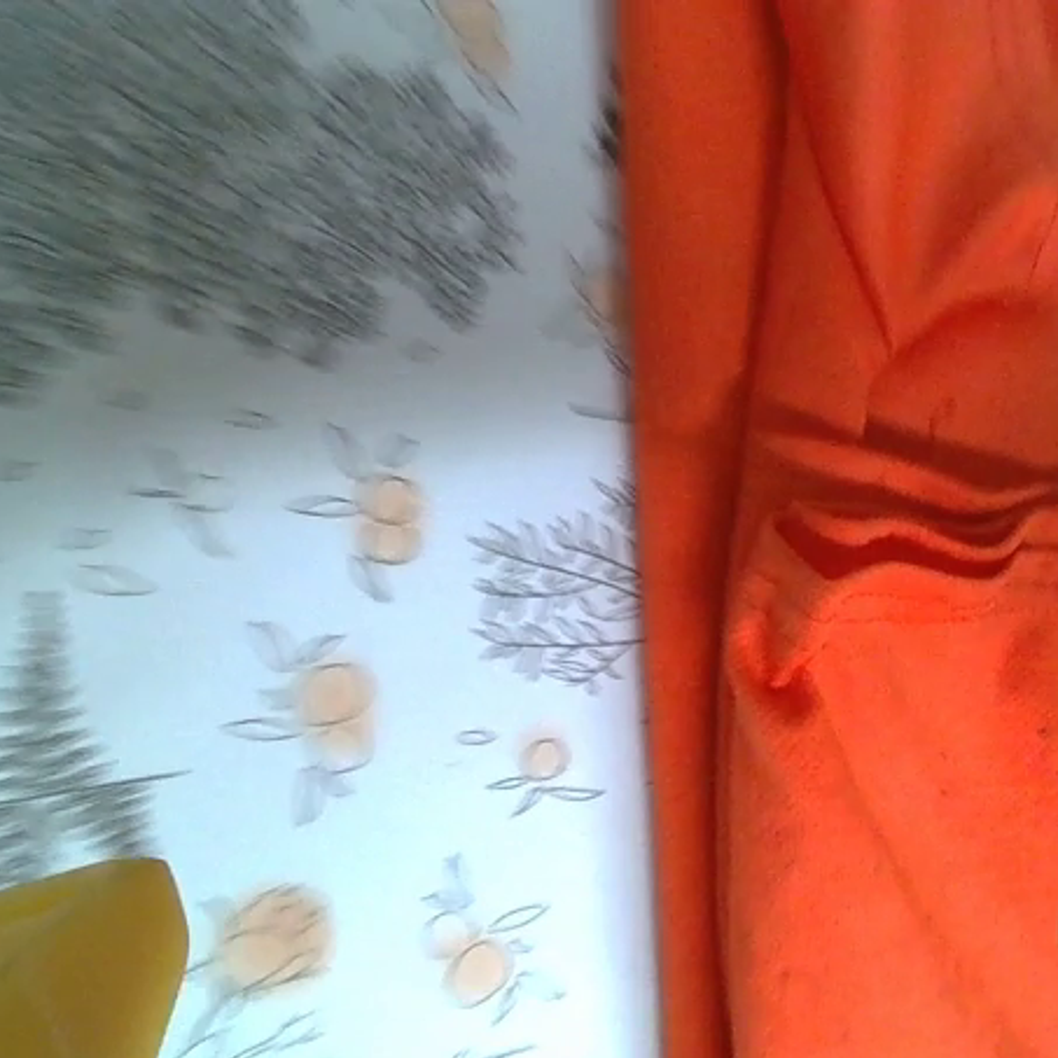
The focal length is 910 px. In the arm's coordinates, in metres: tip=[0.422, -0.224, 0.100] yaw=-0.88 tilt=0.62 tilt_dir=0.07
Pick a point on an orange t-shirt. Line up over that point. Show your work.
Orange t-shirt: at (949, 587)
Going straight down, the gripper lands at: (449, 763)
Error right in the image ≈ 0.092 m
Error up in the image ≈ 0.033 m
Image right, in the arm's axes = (cos(yaw), sin(yaw)) = (cos(-0.88), sin(-0.88)) = (0.637, -0.771)
Image up, in the arm's axes = (-sin(yaw), cos(yaw)) = (0.771, 0.637)
Move = error right × image right + error up × image up = 0.092 × (0.637, -0.771) + 0.033 × (0.771, 0.637) = (0.084, -0.050) m
New position = tip + move = (0.422, -0.224) + (0.084, -0.050) = (0.506, -0.274) m
Distance to move = √(0.084² + (-0.050)²) = 0.098 m
Lined up already (within 0.02 m)? 0.098 ≥ 0.02, so no
